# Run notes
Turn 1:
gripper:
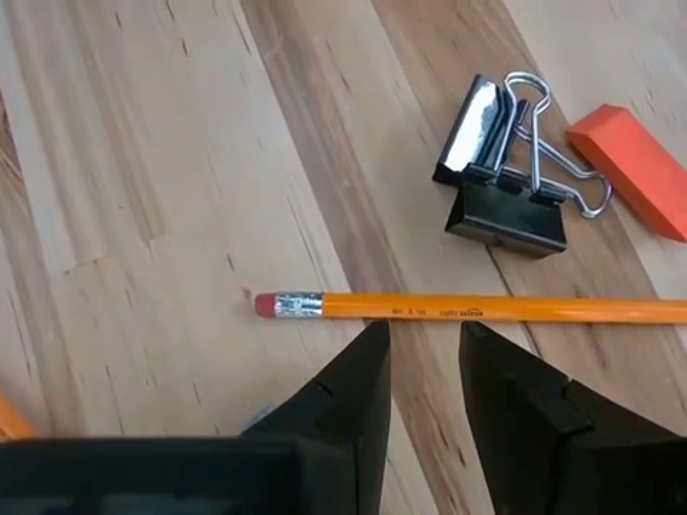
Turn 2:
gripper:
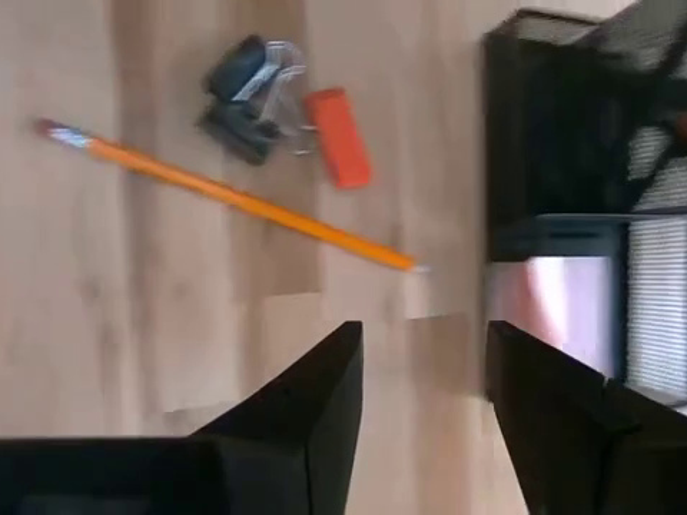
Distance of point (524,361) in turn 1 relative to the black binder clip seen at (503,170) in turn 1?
Looks like 7.6 cm.
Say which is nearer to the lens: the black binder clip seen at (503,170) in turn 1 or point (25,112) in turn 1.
That would be the black binder clip seen at (503,170) in turn 1.
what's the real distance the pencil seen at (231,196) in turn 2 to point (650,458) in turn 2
Close to 20.4 cm.
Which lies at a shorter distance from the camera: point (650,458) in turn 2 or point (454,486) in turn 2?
Point (650,458) in turn 2, by the look of it.
